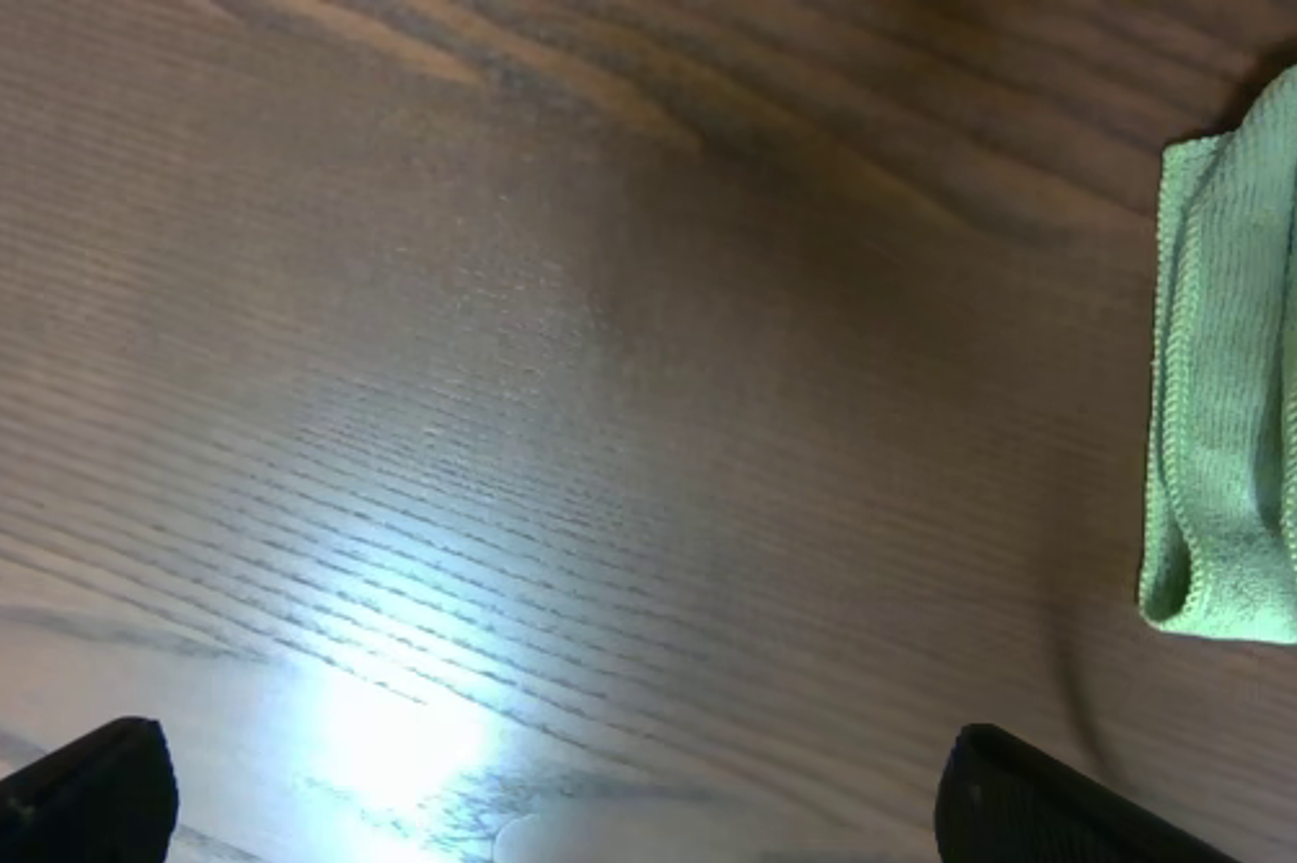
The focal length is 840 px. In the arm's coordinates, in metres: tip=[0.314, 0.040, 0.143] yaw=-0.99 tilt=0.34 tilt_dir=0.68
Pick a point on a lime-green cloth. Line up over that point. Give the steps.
Lime-green cloth: at (1254, 538)
Where the gripper would land: (562, 521)
Error right in the picture ≈ 0.194 m
Error up in the picture ≈ -0.001 m
Picture right, in the arm's axes = (cos(yaw), sin(yaw)) = (cos(-0.99), sin(-0.99)) = (0.549, -0.836)
Picture up, in the arm's axes = (-sin(yaw), cos(yaw)) = (0.836, 0.549)
Move = error right × picture right + error up × picture up = 0.194 × (0.549, -0.836) + (-0.001) × (0.836, 0.549) = (0.106, -0.163) m
Goal = tip + move = (0.314, 0.040) + (0.106, -0.163) = (0.420, -0.123) m
Distance to move = √(0.106² + (-0.163)²) = 0.194 m
Lined up before moving (within 0.02 m)? 0.194 ≥ 0.02, so no
